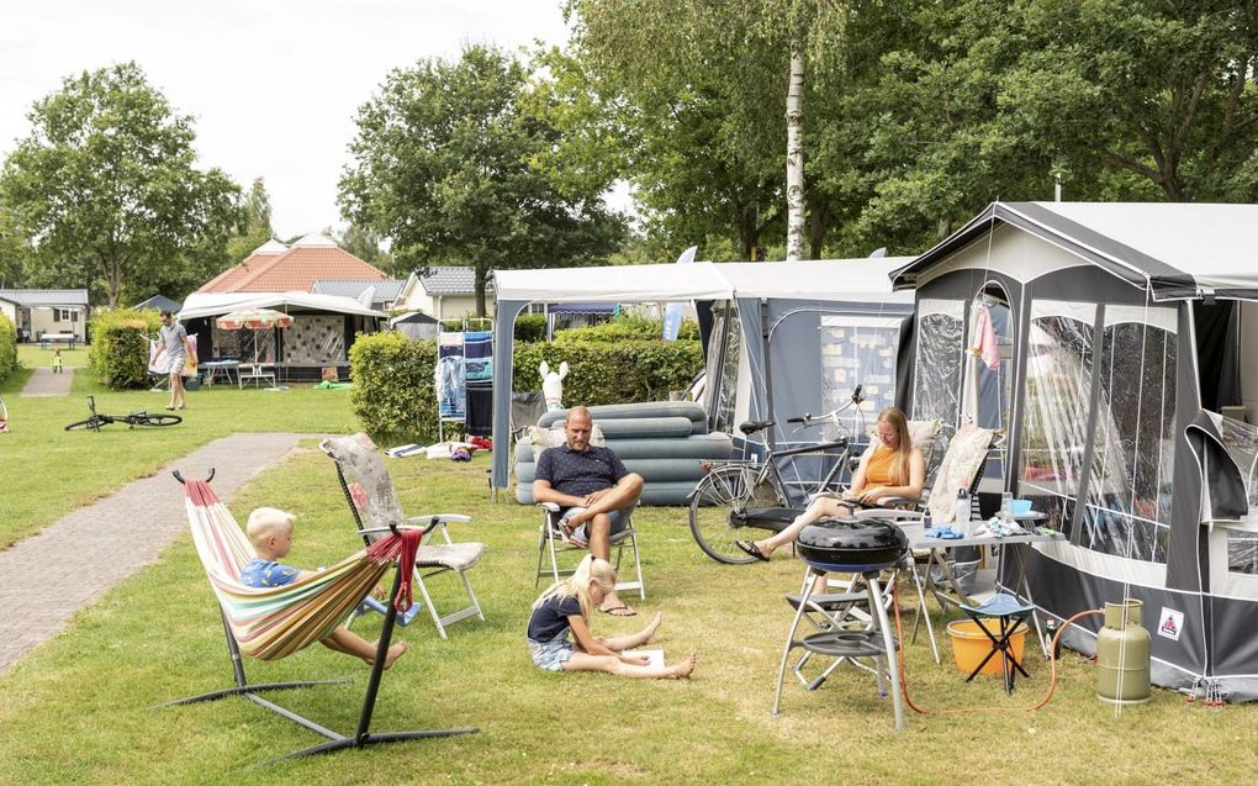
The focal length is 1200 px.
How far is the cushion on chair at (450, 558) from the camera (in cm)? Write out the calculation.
Edges: (416, 558), (483, 554)
True size ≈ 36.7 cm
Size in pixels = √((483 − 416)² + (558 − 554)²) = 67 px
Depth = focal length × true size / size in pixels = 1200 × 36.7 / 67 = 657.3 cm
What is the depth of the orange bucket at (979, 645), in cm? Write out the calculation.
Edges: (946, 631), (1027, 631)
True size ≈ 38.7 cm
Size in pixels = 1027 − 946 = 81 px
Depth = focal length × true size / size in pixels = 1200 × 38.7 / 81 = 573.3 cm
